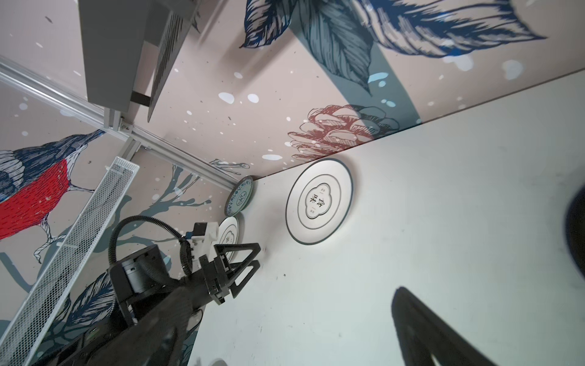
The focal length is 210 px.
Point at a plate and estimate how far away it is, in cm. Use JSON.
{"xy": [321, 192], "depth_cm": 45.0}
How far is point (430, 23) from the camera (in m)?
0.25
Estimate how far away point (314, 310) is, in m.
0.35
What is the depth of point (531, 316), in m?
0.19
